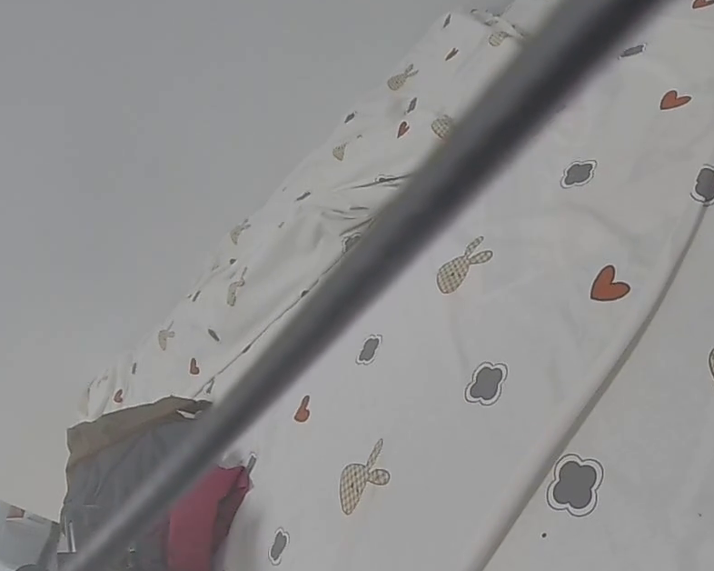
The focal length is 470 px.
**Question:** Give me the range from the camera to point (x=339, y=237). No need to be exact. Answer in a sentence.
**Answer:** The camera is separated from point (x=339, y=237) by 0.89m.

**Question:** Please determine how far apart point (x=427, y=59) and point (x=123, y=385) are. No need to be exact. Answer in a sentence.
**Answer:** In the real scene, point (x=427, y=59) and point (x=123, y=385) are separated by 1.22m, point to point.

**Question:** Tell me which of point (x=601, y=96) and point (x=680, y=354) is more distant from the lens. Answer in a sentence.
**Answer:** In this photo, of point (x=601, y=96) and point (x=680, y=354), the more distant one is point (x=601, y=96).

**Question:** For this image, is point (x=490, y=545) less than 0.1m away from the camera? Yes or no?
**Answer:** No

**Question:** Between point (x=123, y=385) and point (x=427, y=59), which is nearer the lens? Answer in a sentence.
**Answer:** Weighing point (x=427, y=59) against point (x=123, y=385) for camera distance, the nearer is point (x=427, y=59).

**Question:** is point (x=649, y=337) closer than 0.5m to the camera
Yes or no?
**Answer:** Yes

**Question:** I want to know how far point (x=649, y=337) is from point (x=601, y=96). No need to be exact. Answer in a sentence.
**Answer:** The distance separating point (x=649, y=337) and point (x=601, y=96) is roughly 0.41m.

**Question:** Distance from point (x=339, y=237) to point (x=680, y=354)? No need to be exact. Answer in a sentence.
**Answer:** The distance of point (x=680, y=354) from point (x=339, y=237) is about 0.67m.

